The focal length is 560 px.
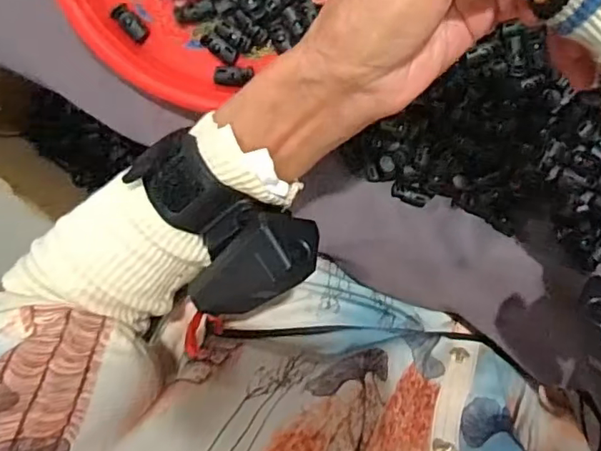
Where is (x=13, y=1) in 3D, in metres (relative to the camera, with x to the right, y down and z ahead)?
(-0.204, -0.164, 0.433)

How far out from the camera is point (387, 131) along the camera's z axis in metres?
0.384

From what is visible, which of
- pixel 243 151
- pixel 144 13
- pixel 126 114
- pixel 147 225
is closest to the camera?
pixel 243 151

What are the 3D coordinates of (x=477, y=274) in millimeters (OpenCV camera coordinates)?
(128, 35, 385)

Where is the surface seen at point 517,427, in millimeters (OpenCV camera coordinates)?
(152, 139, 376)

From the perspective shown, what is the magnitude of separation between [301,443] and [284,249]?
3.40 inches

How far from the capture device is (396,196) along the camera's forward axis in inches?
16.00

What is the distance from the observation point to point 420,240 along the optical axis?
15.61 inches

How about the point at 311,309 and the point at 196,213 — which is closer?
the point at 196,213

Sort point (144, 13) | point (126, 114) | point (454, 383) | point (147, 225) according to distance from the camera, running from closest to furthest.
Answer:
point (147, 225) < point (454, 383) < point (144, 13) < point (126, 114)

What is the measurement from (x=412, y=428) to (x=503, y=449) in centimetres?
5.7

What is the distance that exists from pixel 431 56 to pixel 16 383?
227mm

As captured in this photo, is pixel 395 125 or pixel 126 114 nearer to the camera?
pixel 395 125

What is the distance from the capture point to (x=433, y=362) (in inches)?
14.68

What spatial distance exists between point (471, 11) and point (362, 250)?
196mm

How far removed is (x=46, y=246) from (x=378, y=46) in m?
0.201

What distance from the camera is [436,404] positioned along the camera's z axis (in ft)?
1.145

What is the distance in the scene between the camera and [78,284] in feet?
0.987

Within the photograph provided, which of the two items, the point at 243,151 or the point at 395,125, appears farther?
the point at 395,125

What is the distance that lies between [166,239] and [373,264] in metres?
0.157

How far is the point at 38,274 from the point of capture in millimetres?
309

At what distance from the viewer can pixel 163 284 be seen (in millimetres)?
317

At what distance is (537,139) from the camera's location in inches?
15.12
